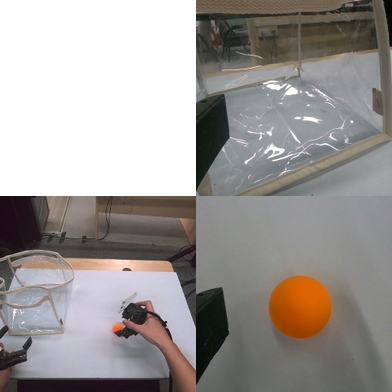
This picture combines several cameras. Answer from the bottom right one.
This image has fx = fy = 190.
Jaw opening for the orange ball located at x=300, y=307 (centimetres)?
~3.9 cm
